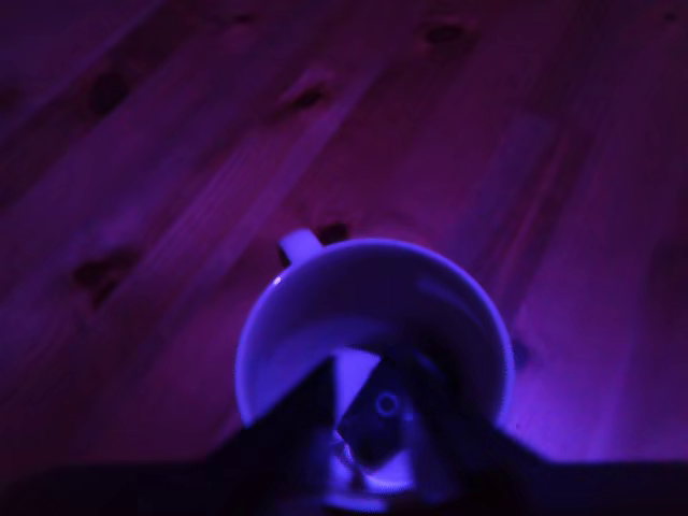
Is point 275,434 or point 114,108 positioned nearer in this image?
point 275,434

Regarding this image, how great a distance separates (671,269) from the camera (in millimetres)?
240

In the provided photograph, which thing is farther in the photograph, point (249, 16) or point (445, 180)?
point (249, 16)

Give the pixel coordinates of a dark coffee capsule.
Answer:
(375,426)

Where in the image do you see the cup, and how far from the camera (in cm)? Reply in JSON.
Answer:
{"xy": [323, 300], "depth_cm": 18.5}

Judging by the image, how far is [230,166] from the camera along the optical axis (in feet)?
0.948

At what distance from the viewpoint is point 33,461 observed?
0.212m

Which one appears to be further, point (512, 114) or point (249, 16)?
point (249, 16)

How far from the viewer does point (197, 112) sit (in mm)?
313

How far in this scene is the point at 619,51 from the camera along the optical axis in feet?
1.045

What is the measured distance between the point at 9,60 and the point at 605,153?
1.332 feet

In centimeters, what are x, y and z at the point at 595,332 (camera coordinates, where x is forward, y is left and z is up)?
(22.7, -11.5, -3.3)

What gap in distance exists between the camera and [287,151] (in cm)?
29.3

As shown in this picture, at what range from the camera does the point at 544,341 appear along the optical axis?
22.6 centimetres

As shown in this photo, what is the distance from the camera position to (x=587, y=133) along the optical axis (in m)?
0.286

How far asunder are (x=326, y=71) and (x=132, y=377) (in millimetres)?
224

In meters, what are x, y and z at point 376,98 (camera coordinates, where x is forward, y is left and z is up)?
(0.310, -0.019, 0.105)

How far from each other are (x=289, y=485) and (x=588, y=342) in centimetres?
19.0

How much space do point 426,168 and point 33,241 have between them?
22.3 cm
